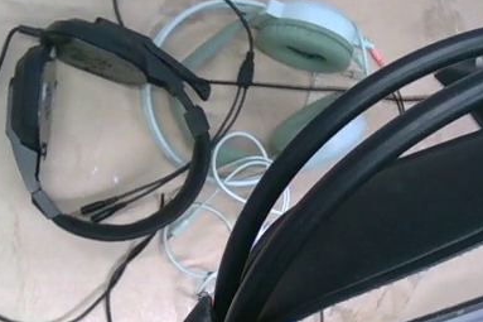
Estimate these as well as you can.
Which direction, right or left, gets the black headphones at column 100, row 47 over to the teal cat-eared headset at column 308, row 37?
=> right
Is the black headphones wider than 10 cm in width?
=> yep
